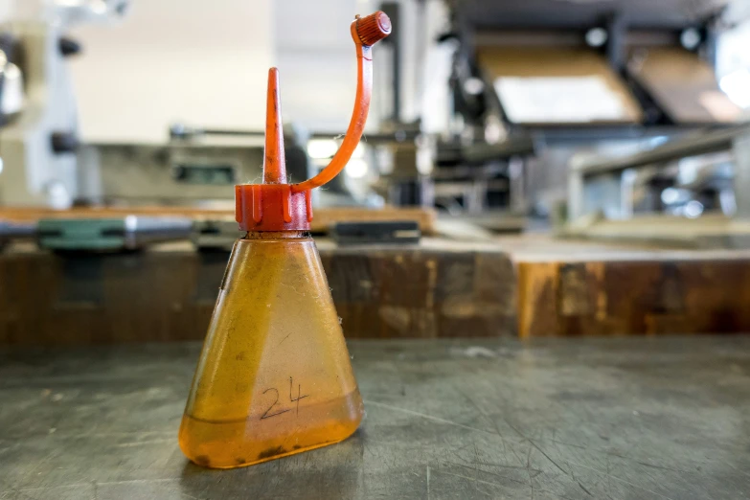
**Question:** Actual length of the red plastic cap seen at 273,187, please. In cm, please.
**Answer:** 6.7 cm.

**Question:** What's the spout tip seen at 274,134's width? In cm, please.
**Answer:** 0.7 cm.

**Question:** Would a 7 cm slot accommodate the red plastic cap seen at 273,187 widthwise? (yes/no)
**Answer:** Yes.

